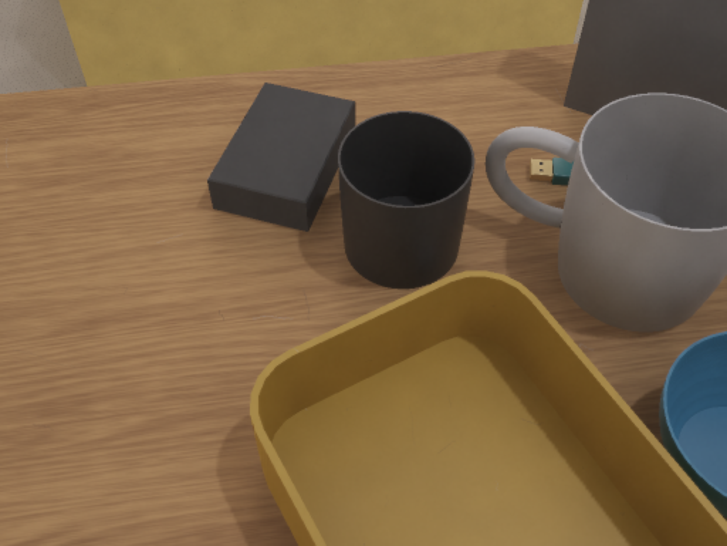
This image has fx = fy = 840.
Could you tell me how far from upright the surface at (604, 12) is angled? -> 0 deg
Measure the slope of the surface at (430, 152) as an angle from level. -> 88 deg
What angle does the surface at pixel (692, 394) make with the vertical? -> 32 deg
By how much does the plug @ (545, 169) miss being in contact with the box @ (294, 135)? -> 4.0 in
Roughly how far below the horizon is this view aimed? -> 52 deg
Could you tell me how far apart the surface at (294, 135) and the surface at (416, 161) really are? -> 2.8 in
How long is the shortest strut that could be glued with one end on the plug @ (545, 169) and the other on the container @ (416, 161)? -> 2.1 in
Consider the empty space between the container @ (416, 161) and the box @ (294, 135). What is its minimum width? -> 0.7 in
